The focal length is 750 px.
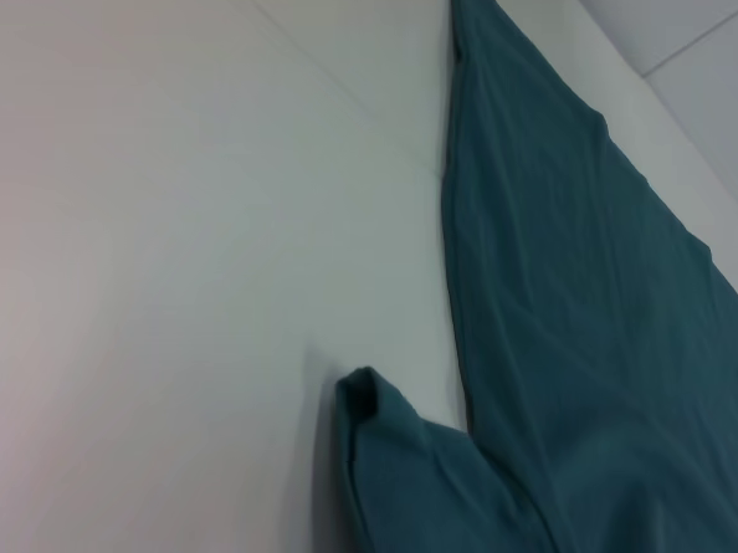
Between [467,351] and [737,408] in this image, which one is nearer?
[467,351]

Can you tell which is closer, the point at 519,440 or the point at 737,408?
the point at 519,440

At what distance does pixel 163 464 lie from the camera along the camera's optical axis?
0.571 ft

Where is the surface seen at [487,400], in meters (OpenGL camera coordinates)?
(0.044, -0.046, -0.280)

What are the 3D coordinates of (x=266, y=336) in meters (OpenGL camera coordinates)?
(-0.030, -0.017, -0.220)

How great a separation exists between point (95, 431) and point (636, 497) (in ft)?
0.87

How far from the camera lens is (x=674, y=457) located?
0.38 metres

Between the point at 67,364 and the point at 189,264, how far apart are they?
0.169ft

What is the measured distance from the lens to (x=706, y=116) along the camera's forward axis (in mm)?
973

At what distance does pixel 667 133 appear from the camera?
0.90 metres

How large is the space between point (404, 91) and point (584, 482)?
0.671 ft

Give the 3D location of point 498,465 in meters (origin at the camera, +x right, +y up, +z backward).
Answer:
(0.047, -0.068, -0.273)

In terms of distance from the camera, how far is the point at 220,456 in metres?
0.19

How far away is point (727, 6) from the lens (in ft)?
2.87

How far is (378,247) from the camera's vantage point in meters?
0.29

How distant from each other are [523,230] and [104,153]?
254 mm

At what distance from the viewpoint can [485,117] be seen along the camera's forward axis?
425 millimetres

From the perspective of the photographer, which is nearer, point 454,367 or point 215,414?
point 215,414

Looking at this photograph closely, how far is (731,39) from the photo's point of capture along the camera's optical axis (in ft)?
2.95

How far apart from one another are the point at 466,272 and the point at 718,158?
819mm

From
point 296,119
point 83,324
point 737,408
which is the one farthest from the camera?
point 737,408

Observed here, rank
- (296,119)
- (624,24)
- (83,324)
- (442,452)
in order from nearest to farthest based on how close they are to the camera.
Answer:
(83,324) < (442,452) < (296,119) < (624,24)

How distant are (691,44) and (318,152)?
76.8 cm
